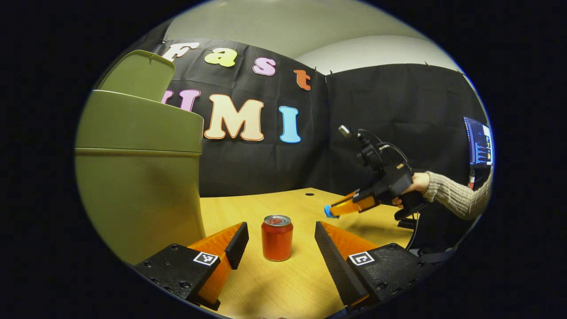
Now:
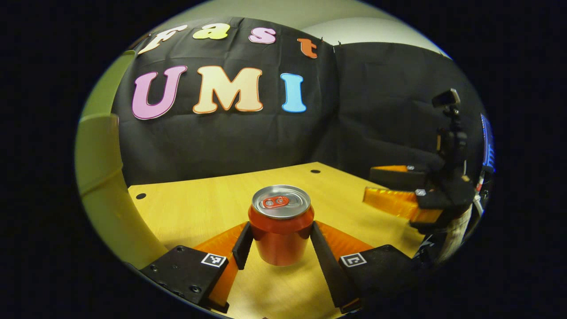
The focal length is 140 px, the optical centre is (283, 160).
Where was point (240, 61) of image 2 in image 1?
[245, 92]
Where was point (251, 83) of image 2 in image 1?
[254, 115]
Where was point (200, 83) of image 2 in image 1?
[211, 110]
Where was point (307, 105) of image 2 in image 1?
[301, 136]
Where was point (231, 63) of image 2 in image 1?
[237, 94]
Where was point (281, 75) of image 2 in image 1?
[280, 108]
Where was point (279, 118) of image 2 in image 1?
[277, 147]
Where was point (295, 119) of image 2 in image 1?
[291, 149]
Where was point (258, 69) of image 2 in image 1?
[260, 101]
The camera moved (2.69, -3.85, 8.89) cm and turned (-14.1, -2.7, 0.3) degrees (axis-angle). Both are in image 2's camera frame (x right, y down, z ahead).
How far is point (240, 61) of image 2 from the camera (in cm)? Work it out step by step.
In image 1: (245, 92)
Lens distortion: too large to triangulate
Estimated depth ~ 54.0 cm
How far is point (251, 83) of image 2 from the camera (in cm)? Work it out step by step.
In image 1: (254, 115)
Lens distortion: too large to triangulate
Estimated depth ~ 60.8 cm
